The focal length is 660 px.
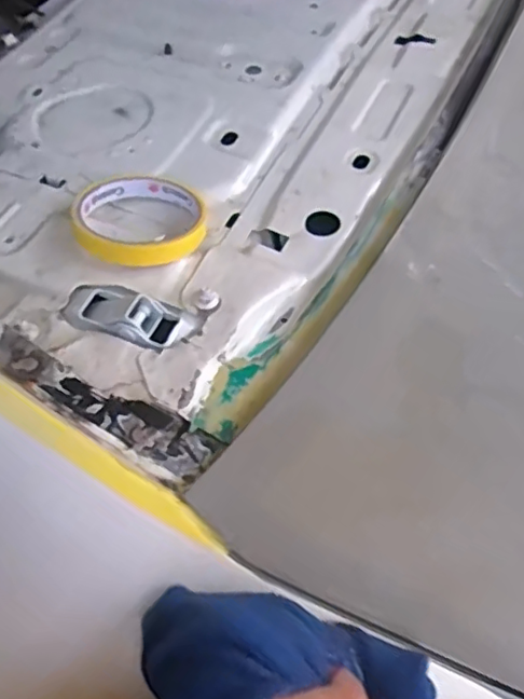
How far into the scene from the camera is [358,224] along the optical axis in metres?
0.451

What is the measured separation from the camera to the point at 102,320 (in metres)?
0.407

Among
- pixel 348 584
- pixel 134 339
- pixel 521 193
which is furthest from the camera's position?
pixel 521 193

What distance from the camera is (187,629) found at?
11.69 inches

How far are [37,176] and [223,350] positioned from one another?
220 mm

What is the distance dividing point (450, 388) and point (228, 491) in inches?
5.53

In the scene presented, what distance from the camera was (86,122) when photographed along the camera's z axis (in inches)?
20.50

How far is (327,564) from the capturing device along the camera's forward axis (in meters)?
0.335

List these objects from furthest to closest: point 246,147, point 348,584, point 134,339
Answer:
point 246,147
point 134,339
point 348,584

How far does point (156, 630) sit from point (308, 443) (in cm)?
12.0

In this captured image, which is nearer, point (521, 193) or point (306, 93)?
point (521, 193)

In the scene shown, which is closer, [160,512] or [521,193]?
[160,512]

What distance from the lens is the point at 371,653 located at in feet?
1.004

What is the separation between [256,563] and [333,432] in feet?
0.262

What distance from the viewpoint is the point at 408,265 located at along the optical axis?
0.408 metres

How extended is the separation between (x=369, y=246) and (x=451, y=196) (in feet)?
0.215

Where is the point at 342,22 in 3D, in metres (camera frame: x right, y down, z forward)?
(0.074, -0.302, 0.615)

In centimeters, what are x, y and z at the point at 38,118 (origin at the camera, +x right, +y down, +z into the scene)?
(-17.9, -18.4, 53.3)

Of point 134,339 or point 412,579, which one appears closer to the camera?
point 412,579

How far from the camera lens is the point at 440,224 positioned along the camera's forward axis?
42.8cm

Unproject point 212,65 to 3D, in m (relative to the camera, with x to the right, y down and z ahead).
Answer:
(-0.042, -0.244, 0.574)

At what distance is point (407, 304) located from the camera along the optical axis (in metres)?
0.393

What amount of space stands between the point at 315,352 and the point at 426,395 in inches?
2.66
